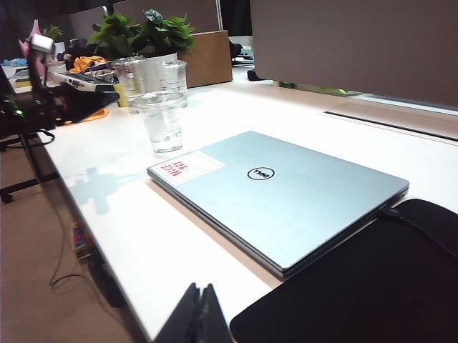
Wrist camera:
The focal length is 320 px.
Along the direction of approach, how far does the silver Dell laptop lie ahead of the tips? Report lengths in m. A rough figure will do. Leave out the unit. 0.28
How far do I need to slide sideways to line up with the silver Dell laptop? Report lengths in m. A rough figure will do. 0.07 to the right
